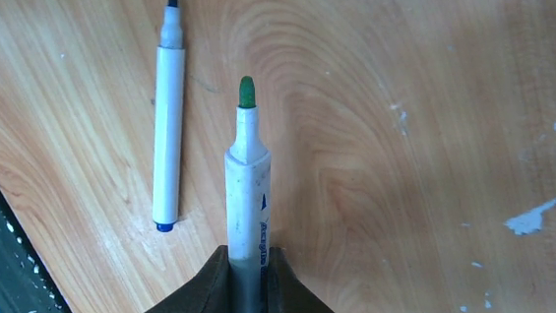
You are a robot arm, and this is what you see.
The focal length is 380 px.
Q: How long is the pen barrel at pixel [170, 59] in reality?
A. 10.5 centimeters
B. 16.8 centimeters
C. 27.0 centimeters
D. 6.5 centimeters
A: D. 6.5 centimeters
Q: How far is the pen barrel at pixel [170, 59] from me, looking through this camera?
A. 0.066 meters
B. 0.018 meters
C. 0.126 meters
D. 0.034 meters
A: C. 0.126 meters
